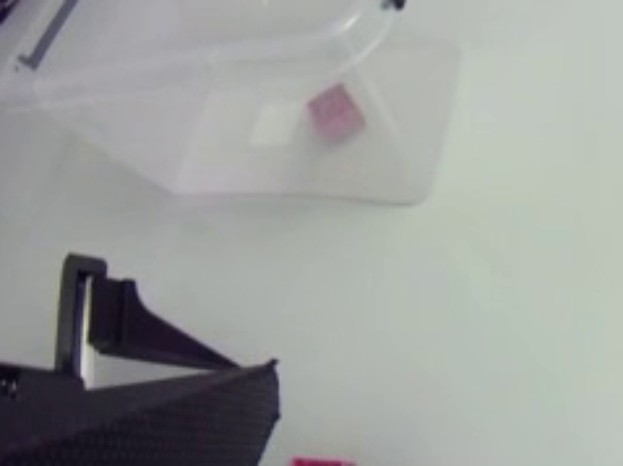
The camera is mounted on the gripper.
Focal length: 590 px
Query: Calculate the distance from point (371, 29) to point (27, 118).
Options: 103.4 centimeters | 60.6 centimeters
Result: 60.6 centimeters
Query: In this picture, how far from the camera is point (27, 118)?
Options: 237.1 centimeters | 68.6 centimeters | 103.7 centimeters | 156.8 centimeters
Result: 68.6 centimeters
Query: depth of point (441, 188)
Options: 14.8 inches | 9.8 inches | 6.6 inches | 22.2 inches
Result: 14.8 inches
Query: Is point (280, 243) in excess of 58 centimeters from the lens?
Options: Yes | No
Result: No
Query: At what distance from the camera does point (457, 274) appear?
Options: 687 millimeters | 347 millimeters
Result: 347 millimeters
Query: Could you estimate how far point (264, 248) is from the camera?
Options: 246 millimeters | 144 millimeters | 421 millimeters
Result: 421 millimeters
